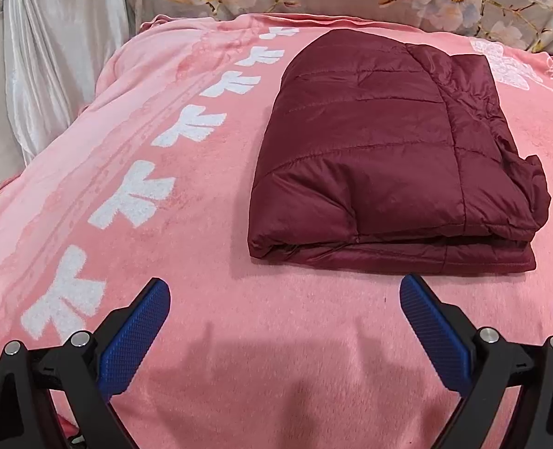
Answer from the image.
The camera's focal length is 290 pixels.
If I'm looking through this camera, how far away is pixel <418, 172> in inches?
6.7

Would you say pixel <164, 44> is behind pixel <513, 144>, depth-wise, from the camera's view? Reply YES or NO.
YES

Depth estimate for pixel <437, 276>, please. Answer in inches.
7.6

